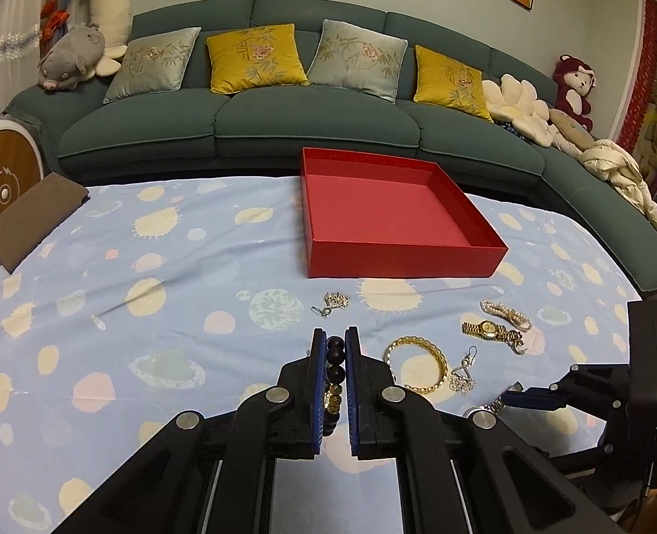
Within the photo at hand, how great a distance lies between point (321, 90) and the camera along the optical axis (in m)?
1.023

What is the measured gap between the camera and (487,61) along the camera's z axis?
1.249m

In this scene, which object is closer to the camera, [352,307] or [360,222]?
[352,307]

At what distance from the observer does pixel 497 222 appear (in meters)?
0.450

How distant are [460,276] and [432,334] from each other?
10.1cm

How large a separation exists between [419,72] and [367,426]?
153.5 cm

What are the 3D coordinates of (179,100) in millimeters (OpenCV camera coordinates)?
(-555, -611, 845)

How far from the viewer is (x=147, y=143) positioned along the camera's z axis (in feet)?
2.534

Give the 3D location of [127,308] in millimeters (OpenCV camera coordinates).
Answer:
(-200, 41, 238)

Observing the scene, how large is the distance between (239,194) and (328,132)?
58.3 centimetres

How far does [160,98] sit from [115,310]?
1.045 meters

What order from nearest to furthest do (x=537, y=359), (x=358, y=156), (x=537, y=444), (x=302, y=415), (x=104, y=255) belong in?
(x=302, y=415), (x=537, y=444), (x=537, y=359), (x=104, y=255), (x=358, y=156)

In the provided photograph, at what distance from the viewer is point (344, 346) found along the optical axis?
0.114 m

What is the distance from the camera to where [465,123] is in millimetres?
1012

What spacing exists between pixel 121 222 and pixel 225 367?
10.69 inches

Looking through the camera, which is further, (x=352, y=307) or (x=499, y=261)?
(x=499, y=261)

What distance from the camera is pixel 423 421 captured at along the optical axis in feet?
0.213

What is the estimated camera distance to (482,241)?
0.357 metres

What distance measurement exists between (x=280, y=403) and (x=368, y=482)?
5.87 inches

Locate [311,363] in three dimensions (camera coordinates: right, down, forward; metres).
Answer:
(-0.006, 0.032, 0.093)

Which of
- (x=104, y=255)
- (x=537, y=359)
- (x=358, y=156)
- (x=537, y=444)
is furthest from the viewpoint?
(x=358, y=156)

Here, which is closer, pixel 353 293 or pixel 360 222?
pixel 353 293

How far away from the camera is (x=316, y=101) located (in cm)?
91.9
